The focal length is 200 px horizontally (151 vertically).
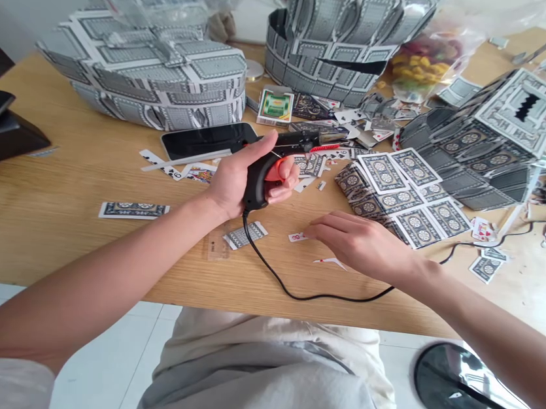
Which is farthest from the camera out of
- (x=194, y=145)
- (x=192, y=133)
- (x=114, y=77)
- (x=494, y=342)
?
(x=194, y=145)

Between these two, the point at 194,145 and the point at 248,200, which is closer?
the point at 248,200

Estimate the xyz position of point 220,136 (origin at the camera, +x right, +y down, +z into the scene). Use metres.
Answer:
(-0.098, -0.167, 0.389)

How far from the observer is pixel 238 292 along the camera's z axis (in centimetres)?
26.7

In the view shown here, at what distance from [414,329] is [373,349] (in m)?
0.187

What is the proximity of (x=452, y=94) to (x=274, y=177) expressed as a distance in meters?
0.579

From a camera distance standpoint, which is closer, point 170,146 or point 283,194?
point 283,194

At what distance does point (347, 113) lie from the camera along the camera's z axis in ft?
1.324

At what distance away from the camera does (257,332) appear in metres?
0.334

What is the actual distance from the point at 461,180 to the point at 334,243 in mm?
301

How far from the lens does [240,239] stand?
0.290 m

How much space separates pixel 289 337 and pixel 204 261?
23.7cm

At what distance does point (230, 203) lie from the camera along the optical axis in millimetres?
243

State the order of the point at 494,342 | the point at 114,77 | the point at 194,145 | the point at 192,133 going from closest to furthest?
1. the point at 494,342
2. the point at 114,77
3. the point at 192,133
4. the point at 194,145

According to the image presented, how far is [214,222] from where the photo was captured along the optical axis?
25.5 centimetres

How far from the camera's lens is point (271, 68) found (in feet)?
1.336

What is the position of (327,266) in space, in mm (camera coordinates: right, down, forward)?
(80, 121, 296)

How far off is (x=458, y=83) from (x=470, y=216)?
435 millimetres

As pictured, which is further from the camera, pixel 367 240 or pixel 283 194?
pixel 283 194

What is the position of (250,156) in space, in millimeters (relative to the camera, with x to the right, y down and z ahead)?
(-22, -63, 207)

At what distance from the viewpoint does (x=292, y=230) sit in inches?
12.16

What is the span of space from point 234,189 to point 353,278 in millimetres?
241

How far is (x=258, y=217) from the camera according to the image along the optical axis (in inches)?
12.18
